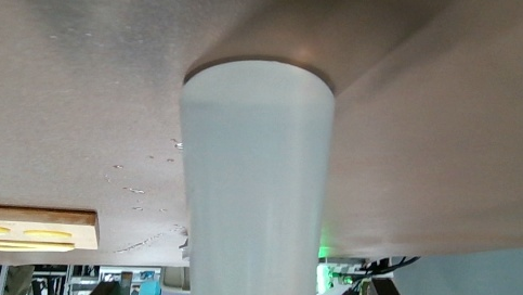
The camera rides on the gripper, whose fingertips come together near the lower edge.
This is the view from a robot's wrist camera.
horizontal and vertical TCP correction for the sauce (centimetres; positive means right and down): 0.4, -3.5
